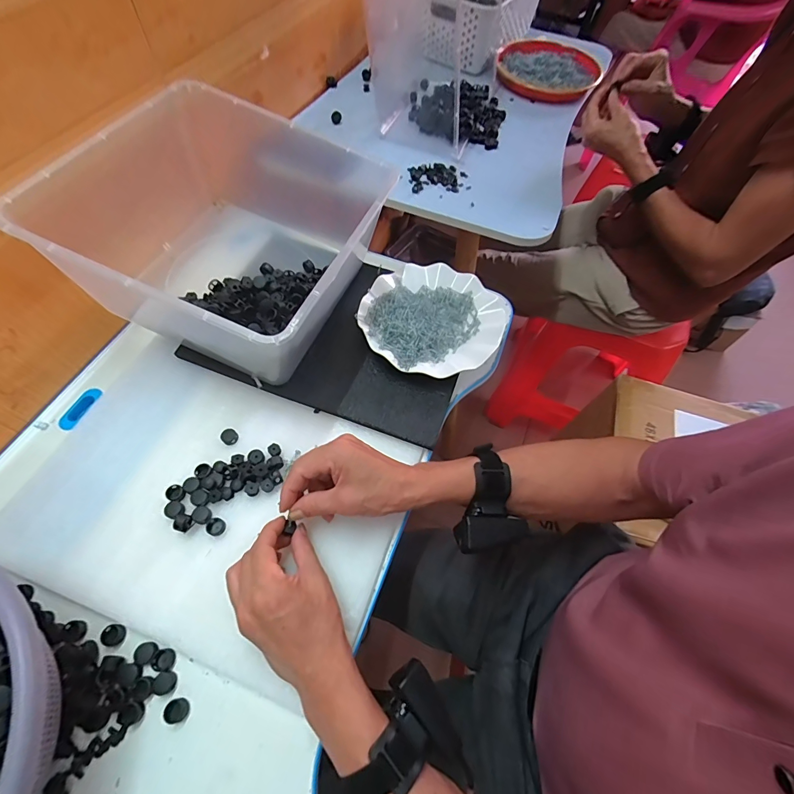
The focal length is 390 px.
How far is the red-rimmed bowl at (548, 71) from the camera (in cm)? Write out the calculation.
Edges: (496, 57), (597, 82)
Physical span ≈ 22.8 cm
Span in pixels = sqrt((597 - 496)^2 + (82 - 57)^2) = 104 px
Distance from the camera = focal length * physical span / span in pixels = 390 * 22.8 / 104 = 85.5 cm
